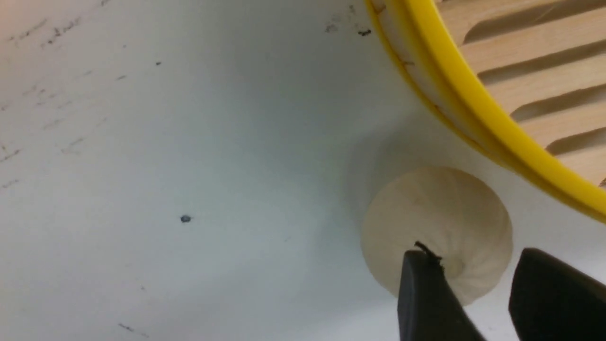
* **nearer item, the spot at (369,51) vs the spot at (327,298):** spot at (369,51)
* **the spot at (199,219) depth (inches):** 7.1
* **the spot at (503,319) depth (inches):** 4.5
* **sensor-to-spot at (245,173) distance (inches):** 6.8
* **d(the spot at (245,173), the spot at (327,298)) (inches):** 2.6
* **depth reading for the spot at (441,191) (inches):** 5.6
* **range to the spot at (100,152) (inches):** 6.9
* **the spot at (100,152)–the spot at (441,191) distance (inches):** 5.3
